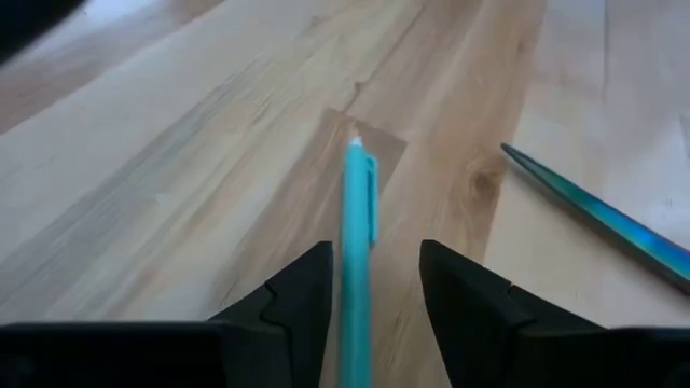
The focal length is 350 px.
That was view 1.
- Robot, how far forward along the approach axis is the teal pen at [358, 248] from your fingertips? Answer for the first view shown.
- around 0.008 meters
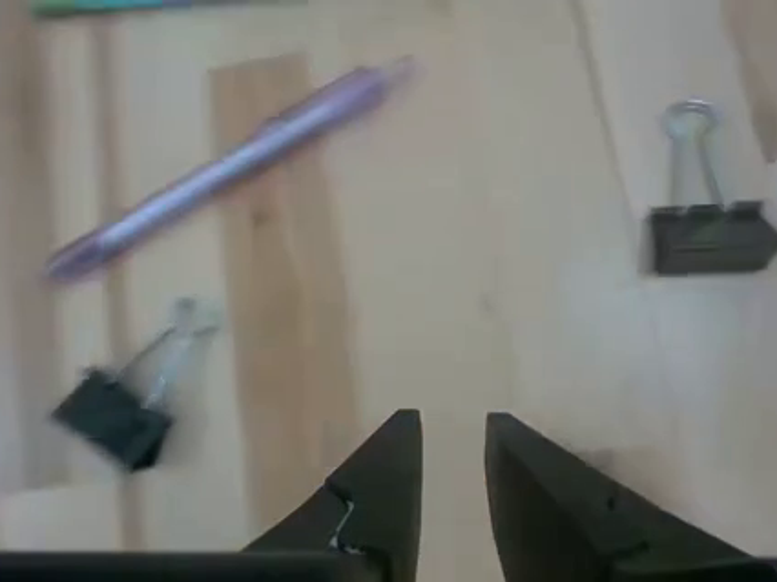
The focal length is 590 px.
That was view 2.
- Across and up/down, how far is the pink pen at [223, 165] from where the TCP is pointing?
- left 0.071 meters / up 0.038 meters
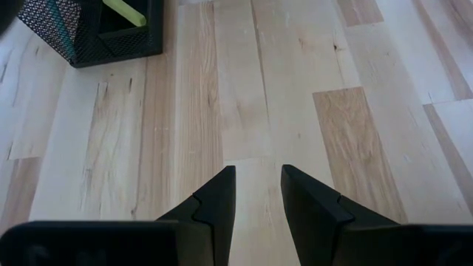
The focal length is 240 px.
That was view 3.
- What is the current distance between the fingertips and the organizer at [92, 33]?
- around 0.232 meters
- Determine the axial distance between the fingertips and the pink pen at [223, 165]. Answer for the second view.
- around 0.115 meters
